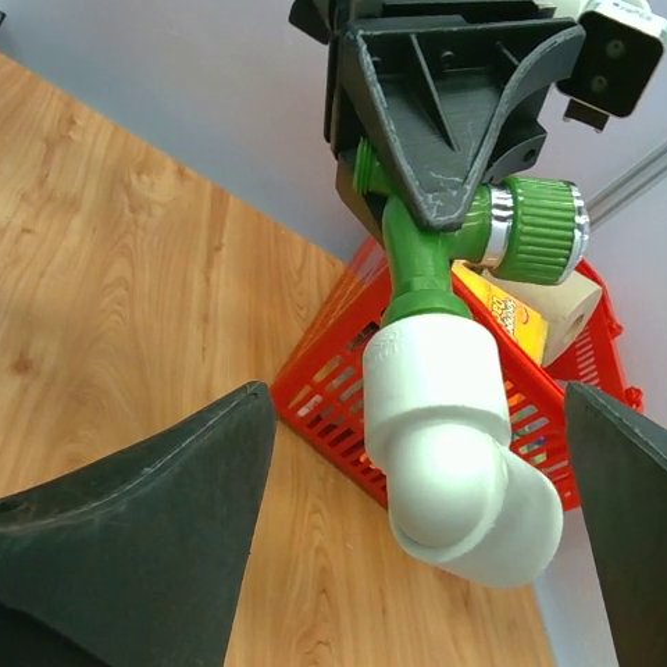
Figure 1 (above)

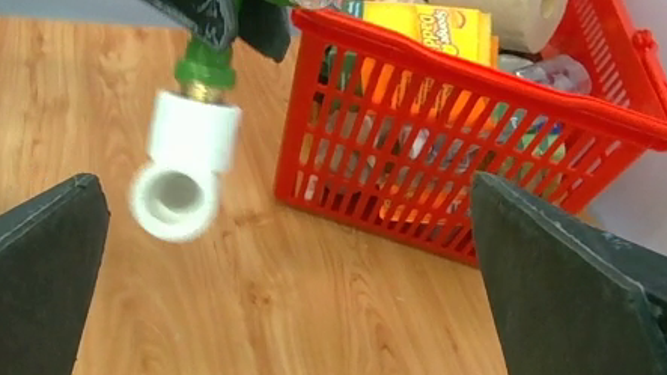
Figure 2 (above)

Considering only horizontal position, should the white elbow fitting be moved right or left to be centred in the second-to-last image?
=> left
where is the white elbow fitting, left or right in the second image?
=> left
